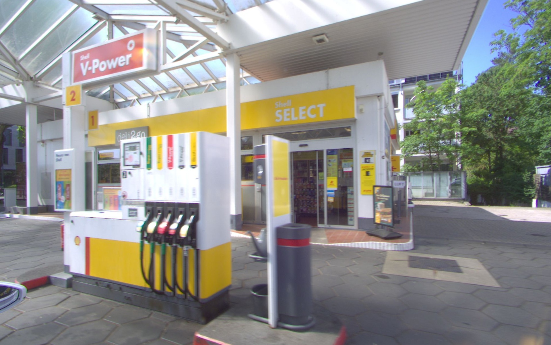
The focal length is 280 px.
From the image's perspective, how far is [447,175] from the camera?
1976 cm

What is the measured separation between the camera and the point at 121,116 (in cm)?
1127

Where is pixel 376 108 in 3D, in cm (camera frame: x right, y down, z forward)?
(260, -171, 727)

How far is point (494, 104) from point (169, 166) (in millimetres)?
34693

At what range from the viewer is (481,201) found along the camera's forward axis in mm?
29954

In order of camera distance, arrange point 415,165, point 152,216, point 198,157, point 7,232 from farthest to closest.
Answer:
point 415,165 > point 7,232 > point 152,216 > point 198,157

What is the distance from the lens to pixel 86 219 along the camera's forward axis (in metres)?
3.75

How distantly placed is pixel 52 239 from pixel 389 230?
8.77 meters

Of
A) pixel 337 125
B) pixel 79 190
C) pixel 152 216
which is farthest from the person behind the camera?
pixel 337 125

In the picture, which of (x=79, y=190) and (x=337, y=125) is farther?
(x=337, y=125)

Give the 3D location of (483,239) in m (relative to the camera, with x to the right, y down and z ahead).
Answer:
(5.28, 1.50, 7.16)

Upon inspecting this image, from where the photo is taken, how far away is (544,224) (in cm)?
956

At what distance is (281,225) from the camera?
27.5 feet

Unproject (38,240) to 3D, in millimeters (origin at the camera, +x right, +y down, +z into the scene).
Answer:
(-6008, 1533, 7132)

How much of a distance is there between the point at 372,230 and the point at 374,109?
2994 millimetres

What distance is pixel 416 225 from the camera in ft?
29.6

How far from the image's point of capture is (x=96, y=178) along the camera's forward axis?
429cm

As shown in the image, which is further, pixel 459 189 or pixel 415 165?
pixel 415 165

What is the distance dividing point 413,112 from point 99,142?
20387mm

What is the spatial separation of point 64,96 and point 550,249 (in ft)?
31.8

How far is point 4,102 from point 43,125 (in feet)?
6.55

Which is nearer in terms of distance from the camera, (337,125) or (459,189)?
(337,125)

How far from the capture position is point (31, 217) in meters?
12.2
